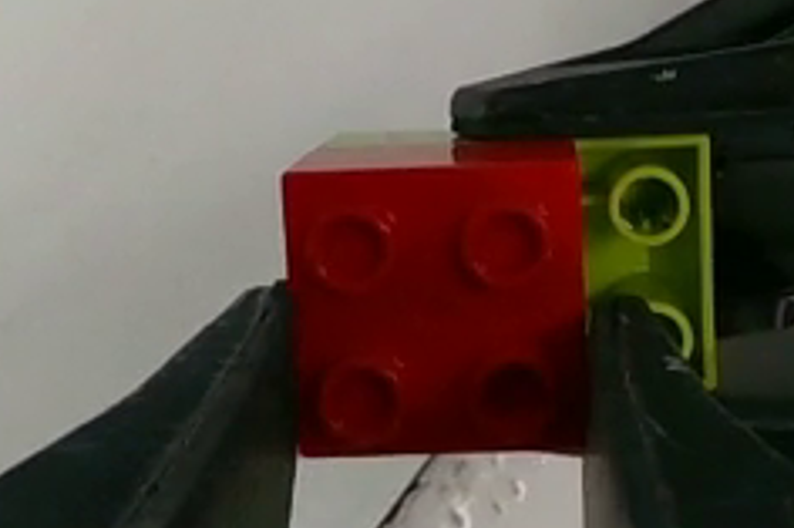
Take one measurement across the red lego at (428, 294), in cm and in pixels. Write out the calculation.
Physical span ≈ 3.1 cm
Edge pixels: (293, 298), (582, 290)
Span in the image = √((582 − 293)² + (298 − 290)²) = 289 px
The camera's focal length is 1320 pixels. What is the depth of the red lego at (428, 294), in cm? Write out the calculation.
Distance from the camera = focal length × physical span / span in the image = 1320 × 3.1 / 289 = 14.2 cm
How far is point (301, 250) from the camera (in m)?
0.139
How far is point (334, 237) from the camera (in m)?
0.139
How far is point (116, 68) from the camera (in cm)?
37.2
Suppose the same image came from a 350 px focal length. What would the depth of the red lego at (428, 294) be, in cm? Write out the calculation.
Distance from the camera = focal length × physical span / span in the image = 350 × 3.1 / 289 = 3.8 cm
